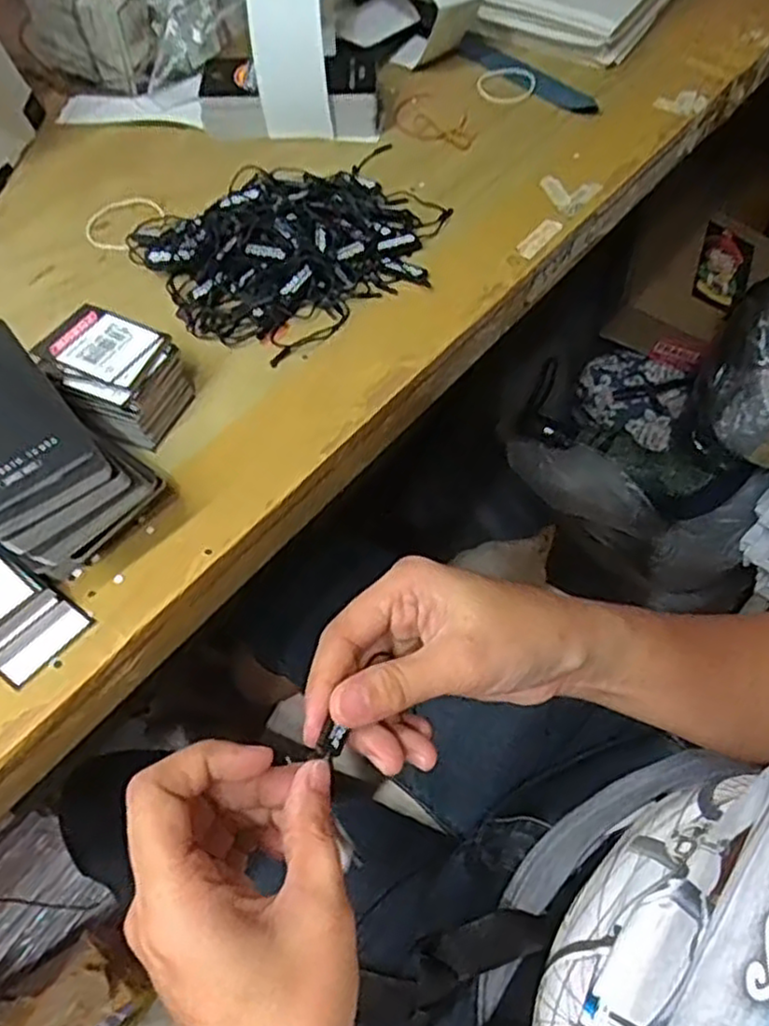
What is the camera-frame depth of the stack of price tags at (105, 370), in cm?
33.1
